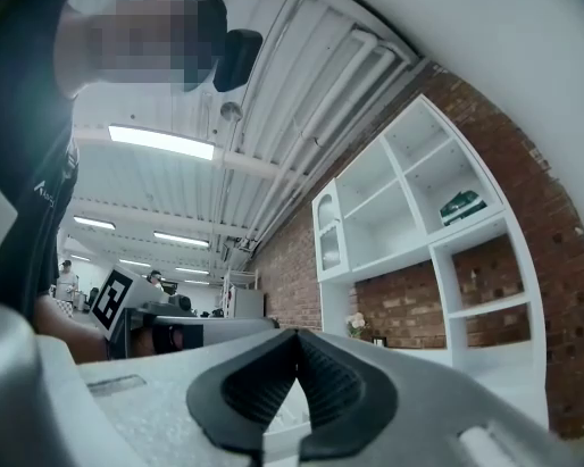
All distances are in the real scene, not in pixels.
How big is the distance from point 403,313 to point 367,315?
0.928ft

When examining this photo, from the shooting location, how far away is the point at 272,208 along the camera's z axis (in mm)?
2623

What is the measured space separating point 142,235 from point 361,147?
5.44 meters

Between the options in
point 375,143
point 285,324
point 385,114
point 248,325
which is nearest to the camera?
point 248,325

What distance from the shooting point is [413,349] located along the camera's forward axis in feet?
2.25

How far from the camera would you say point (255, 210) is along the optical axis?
10.676ft

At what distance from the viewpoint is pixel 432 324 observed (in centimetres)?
63.9

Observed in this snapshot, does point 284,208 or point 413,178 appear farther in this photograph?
point 284,208

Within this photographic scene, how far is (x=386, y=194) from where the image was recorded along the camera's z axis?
787mm

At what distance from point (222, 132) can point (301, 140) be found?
98.3 cm

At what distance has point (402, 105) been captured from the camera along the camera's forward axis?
1.01m

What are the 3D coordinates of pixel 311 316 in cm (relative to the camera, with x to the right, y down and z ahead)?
(20.1, 86.0, 166.2)

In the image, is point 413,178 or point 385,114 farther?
point 385,114

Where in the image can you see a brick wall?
(562, 290)

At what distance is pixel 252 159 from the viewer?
2116mm

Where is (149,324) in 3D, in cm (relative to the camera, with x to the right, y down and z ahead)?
(-12.3, 7.5, 11.3)

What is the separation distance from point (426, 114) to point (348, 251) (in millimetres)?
842

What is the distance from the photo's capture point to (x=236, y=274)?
3670mm
